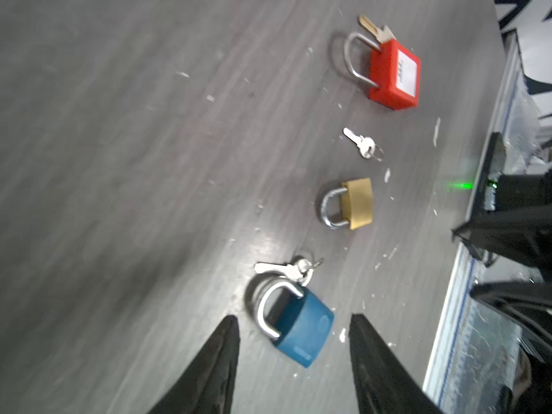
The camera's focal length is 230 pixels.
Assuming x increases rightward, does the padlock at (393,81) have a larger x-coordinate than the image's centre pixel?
yes
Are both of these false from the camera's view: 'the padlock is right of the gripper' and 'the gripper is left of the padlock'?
no
